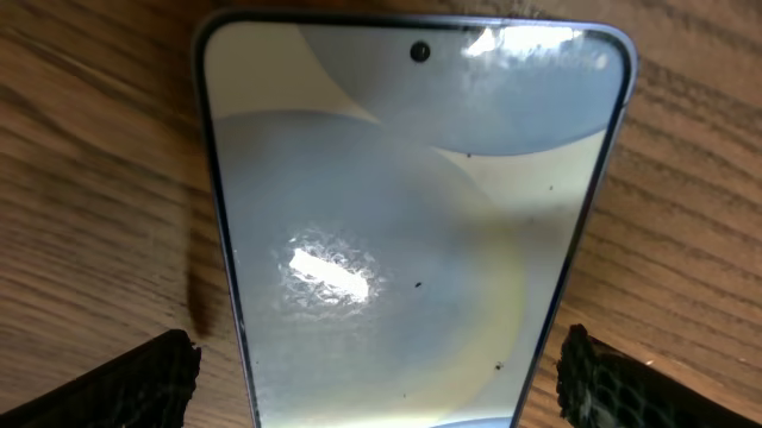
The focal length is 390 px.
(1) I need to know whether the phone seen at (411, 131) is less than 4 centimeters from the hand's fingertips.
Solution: No
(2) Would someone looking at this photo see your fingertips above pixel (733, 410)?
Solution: Yes
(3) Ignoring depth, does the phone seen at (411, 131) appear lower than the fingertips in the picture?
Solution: No
